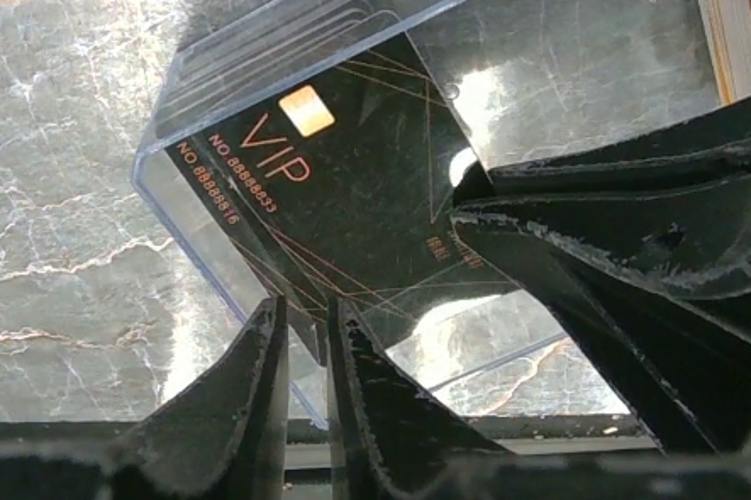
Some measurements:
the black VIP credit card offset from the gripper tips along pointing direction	3.9 cm
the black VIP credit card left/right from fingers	right 0.4 cm
